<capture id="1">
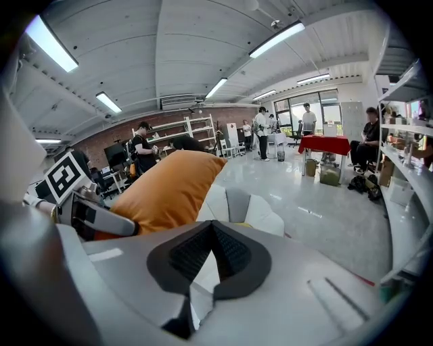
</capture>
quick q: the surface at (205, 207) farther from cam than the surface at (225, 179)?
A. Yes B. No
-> B.
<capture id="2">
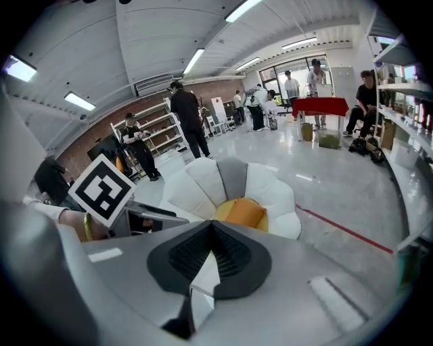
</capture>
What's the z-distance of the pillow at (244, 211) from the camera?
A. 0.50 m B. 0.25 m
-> A.
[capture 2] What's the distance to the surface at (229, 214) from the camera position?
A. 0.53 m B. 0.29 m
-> A.
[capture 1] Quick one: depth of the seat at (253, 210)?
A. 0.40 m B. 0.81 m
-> B.
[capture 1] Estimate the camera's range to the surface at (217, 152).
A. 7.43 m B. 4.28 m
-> B.
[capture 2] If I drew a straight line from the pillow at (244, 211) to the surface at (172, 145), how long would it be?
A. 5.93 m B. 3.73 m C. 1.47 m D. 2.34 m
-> B.
